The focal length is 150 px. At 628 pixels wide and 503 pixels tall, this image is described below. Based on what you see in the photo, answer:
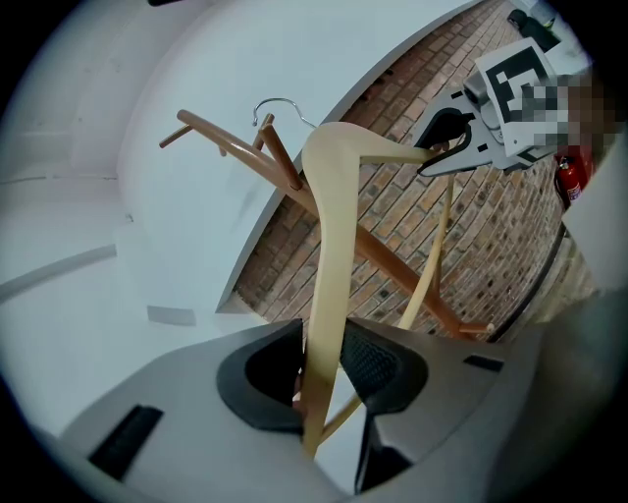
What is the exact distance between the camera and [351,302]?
0.576 meters

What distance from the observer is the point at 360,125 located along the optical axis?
15.99 inches

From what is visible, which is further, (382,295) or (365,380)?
(382,295)

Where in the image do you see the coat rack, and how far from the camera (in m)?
(392,260), 0.197 m

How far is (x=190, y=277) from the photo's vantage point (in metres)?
0.549

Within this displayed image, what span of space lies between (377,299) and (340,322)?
528mm

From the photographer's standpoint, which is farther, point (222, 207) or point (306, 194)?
point (222, 207)

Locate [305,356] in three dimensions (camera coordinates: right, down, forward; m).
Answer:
(-0.007, 0.074, 0.090)

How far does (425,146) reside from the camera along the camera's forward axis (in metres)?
0.150

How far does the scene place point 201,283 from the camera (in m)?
0.543

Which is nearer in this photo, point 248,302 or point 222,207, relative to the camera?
point 222,207

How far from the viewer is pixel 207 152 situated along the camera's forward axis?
383 millimetres

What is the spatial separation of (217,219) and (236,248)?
121 mm

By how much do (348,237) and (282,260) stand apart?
52.0 centimetres

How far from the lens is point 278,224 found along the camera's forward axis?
56.0 cm

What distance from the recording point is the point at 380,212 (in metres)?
0.471

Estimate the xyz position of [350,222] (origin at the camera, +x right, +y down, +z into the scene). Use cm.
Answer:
(2.6, -2.1, 10.8)
